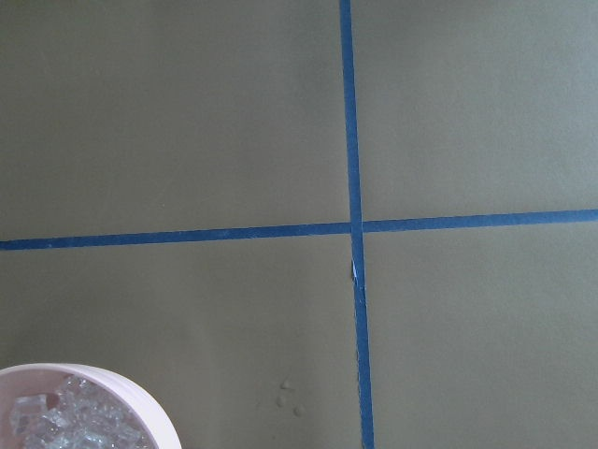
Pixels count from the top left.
Input: Along the viewing direction, how far away is the spot at pixel 268,33? Use m.
Output: 0.415 m
Input: Does the spot at pixel 483,292 fall at a range of less than 0.9 m from the camera?
Output: Yes
Input: Tell me if the spot at pixel 302,333 is beyond 0.7 m from the camera.
Output: No
Input: Determine the distance from the spot at pixel 483,292 to the spot at pixel 302,333. Use m.
Output: 0.160 m
Input: Along the viewing direction, how far away is the spot at pixel 502,238? Use m.
Output: 0.374 m
Input: Need depth of the spot at pixel 339,328 from the camera. Use m.
Output: 0.378 m
Input: 0.85 m: is the spot at pixel 559,57 farther than that from the camera?
Output: No
